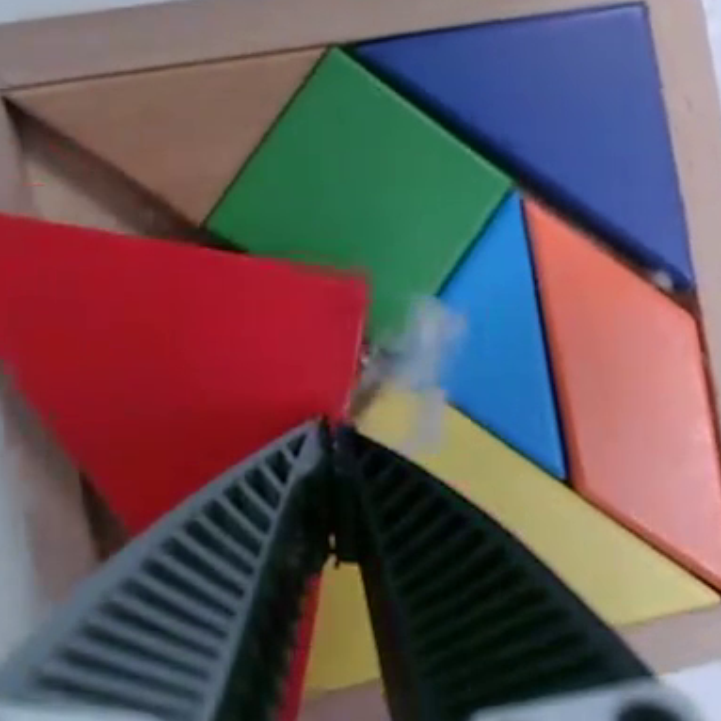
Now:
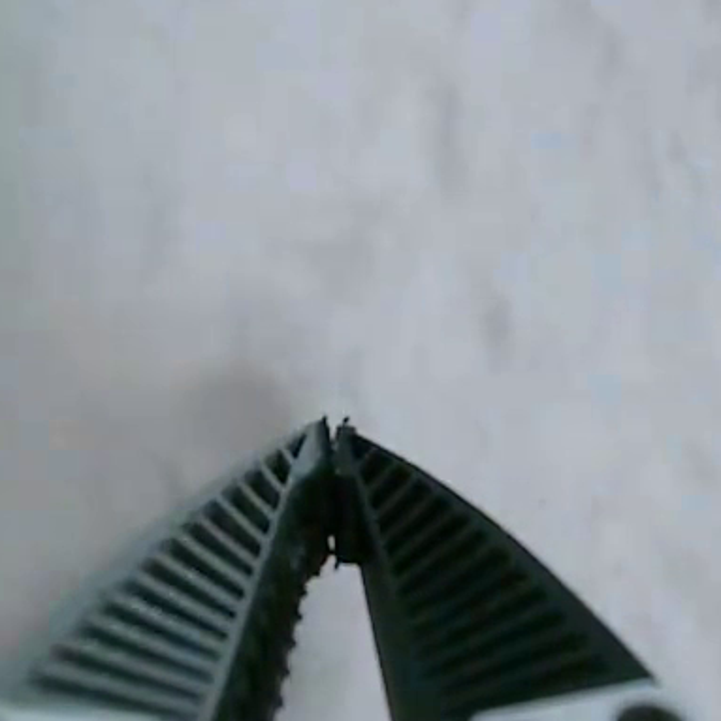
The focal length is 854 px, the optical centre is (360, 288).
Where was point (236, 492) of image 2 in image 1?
on the gripper
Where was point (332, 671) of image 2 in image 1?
out of view
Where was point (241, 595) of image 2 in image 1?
on the gripper
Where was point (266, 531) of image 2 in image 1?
on the gripper
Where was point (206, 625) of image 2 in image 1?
on the gripper
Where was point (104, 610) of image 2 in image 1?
on the gripper
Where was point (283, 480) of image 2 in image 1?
on the gripper
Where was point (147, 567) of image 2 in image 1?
on the gripper
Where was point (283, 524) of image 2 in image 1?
on the gripper
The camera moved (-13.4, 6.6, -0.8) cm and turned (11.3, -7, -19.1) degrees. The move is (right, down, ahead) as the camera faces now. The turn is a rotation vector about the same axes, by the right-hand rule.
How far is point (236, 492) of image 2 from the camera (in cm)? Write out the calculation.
Same point in image 1: it moves with the camera, so can't triangulate
Depth ≈ 10.8 cm
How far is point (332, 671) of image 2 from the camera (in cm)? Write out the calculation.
Same point in image 1: out of view, so can't triangulate
Depth ≈ 13.8 cm
